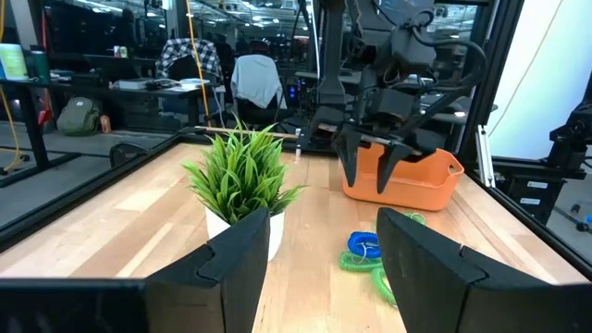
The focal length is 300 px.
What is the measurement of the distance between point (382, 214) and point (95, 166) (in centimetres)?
265.2

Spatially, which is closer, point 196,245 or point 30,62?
point 196,245

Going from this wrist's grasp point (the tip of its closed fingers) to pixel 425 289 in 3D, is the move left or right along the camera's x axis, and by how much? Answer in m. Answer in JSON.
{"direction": "right", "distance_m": 0.021}

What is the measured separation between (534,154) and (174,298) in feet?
3.221

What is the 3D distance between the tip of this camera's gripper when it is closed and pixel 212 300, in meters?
0.062

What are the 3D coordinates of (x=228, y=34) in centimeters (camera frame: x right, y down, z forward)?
(-70.8, -136.2, 299.8)

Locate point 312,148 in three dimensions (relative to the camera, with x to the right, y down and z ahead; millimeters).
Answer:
(35, -54, 756)

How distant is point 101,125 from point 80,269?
293.2 centimetres

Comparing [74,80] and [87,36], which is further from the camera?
[87,36]

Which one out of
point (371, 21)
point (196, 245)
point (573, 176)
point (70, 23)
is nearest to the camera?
point (196, 245)

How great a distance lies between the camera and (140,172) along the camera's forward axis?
58.4 centimetres

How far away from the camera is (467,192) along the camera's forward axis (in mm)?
603

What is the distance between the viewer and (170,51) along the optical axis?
1.661m

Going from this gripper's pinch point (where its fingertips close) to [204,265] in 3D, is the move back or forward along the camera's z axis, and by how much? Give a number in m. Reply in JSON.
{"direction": "back", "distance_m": 0.046}

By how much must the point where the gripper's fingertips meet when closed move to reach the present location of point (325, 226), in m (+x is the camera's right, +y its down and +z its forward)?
(0.030, 0.065, 0.340)

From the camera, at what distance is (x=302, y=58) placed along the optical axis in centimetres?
287.8

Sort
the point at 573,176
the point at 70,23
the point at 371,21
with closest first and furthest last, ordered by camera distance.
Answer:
the point at 371,21 < the point at 573,176 < the point at 70,23

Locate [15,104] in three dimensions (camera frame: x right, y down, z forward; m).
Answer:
(-2.126, -0.496, 2.227)

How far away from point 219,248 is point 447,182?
1.599 feet

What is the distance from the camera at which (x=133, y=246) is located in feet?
1.232

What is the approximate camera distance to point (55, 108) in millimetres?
2643

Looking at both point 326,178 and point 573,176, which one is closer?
point 326,178

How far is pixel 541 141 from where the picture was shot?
777mm

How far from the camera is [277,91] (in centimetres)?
154.2

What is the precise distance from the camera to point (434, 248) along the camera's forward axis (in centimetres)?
7.3

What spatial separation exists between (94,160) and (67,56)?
0.961 meters

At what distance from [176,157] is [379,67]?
1.554 feet
